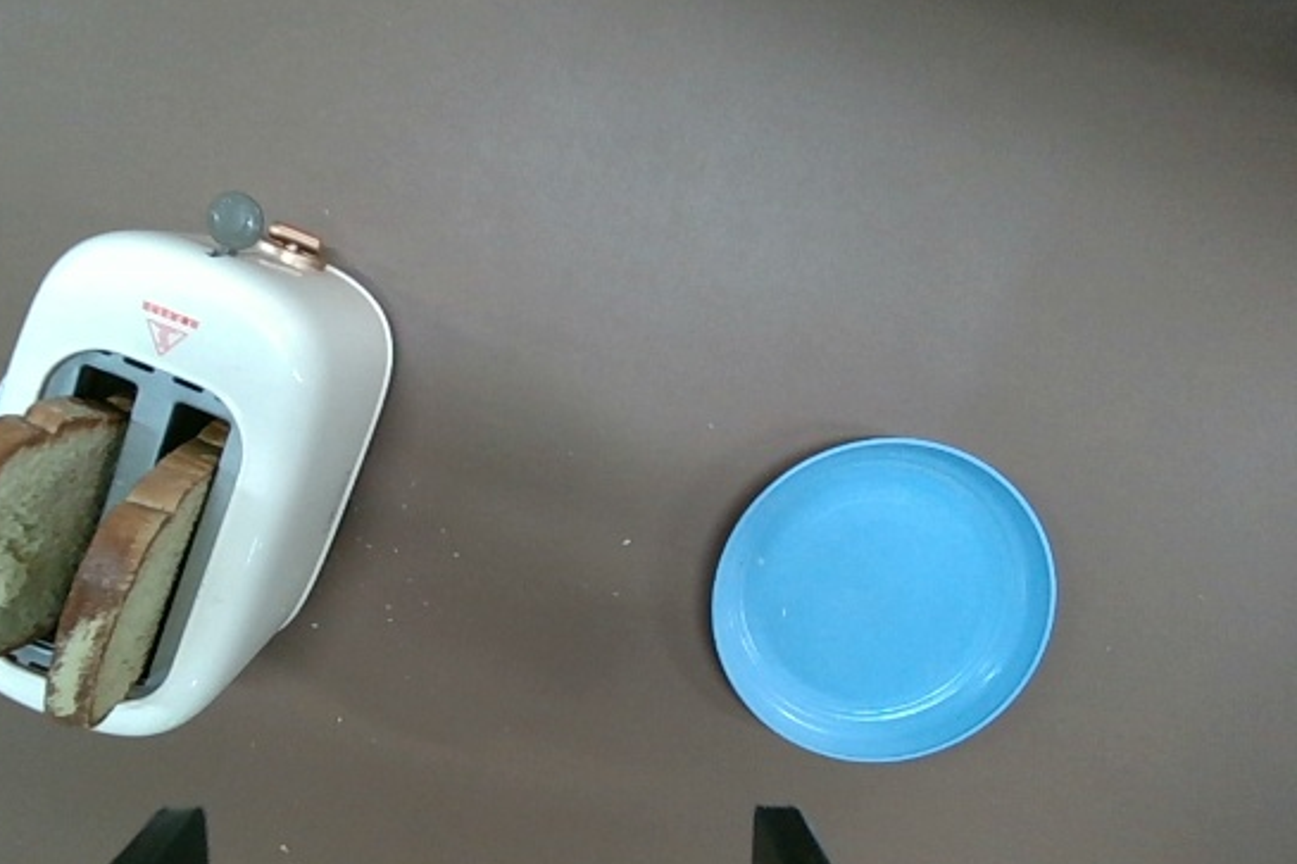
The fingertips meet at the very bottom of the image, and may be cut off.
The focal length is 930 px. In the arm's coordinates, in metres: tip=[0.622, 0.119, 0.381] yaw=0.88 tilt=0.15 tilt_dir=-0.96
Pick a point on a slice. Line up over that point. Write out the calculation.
Slice: at (8, 512)
Going straight down, the gripper lands at: (551, 431)
Offset right in the picture ≈ -0.195 m
Offset up in the picture ≈ 0.011 m, after correcting for the viewing angle (in raw pixels, the point is below the landing spot)
Picture right, in the arm's axes = (cos(yaw), sin(yaw)) = (cos(0.88), sin(0.88)) = (0.637, 0.771)
Picture up, in the arm's axes = (-sin(yaw), cos(yaw)) = (-0.771, 0.637)
Move = offset right × picture right + offset up × picture up = -0.195 × (0.637, 0.771) + 0.011 × (-0.771, 0.637) = (-0.133, -0.143) m
New position = tip + move = (0.622, 0.119) + (-0.133, -0.143) = (0.489, -0.024) m
Distance to move = √((-0.133)² + (-0.143)²) = 0.195 m
Already lined up (within 0.02 m)? 0.195 ≥ 0.02, so no
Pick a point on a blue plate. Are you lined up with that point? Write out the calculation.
Blue plate: at (886, 591)
Going straight down, the gripper lands at: (551, 431)
Offset right in the picture ≈ 0.200 m
Offset up in the picture ≈ -0.099 m
Picture right, in the arm's axes = (cos(yaw), sin(yaw)) = (cos(0.88), sin(0.88)) = (0.637, 0.771)
Picture up, in the arm's axes = (-sin(yaw), cos(yaw)) = (-0.771, 0.637)
Move = offset right × picture right + offset up × picture up = 0.200 × (0.637, 0.771) + (-0.099) × (-0.771, 0.637) = (0.204, 0.091) m
New position = tip + move = (0.622, 0.119) + (0.204, 0.091) = (0.826, 0.210) m
Distance to move = √(0.204² + 0.091²) = 0.223 m
Lined up (within 0.02 m)? 0.223 ≥ 0.02, so no
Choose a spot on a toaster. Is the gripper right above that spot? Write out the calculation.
Toaster: at (241, 329)
Going straight down, the gripper lands at: (551, 431)
Offset right in the picture ≈ -0.118 m
Offset up in the picture ≈ 0.074 m
Picture right, in the arm's axes = (cos(yaw), sin(yaw)) = (cos(0.88), sin(0.88)) = (0.637, 0.771)
Picture up, in the arm's axes = (-sin(yaw), cos(yaw)) = (-0.771, 0.637)
Move = offset right × picture right + offset up × picture up = -0.118 × (0.637, 0.771) + 0.074 × (-0.771, 0.637) = (-0.132, -0.044) m
New position = tip + move = (0.622, 0.119) + (-0.132, -0.044) = (0.490, 0.075) m
Distance to move = √((-0.132)² + (-0.044)²) = 0.139 m
Lined up (within 0.02 m)? 0.139 ≥ 0.02, so no
